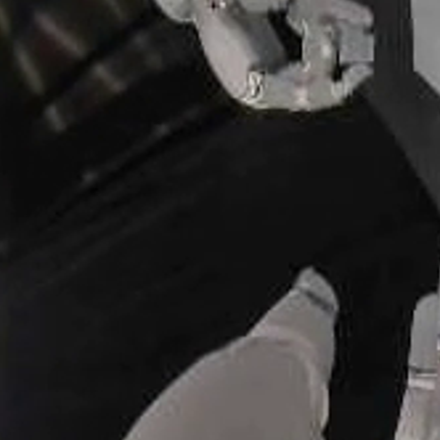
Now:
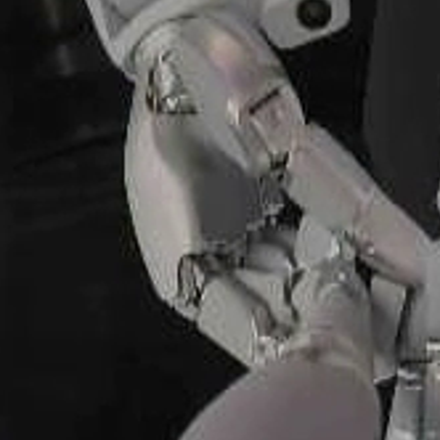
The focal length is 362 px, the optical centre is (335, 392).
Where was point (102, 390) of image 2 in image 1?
[150, 386]
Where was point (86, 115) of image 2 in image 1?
[89, 160]
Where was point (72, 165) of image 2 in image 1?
[87, 209]
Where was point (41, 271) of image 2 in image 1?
[76, 308]
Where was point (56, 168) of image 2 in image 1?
[73, 217]
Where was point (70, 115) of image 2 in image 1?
[74, 165]
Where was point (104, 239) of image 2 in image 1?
[129, 258]
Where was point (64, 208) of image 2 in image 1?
[87, 247]
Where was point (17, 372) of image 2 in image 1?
[69, 400]
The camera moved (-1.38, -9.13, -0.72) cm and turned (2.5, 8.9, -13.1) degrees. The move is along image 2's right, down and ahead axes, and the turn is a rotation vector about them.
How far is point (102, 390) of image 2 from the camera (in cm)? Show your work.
Same point in image 1: (150, 386)
Lens distortion: too large to triangulate
Depth by eye: about 74.9 cm
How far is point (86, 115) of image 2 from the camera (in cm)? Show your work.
Same point in image 1: (89, 160)
Lens distortion: too large to triangulate
Depth by eye: about 124.0 cm
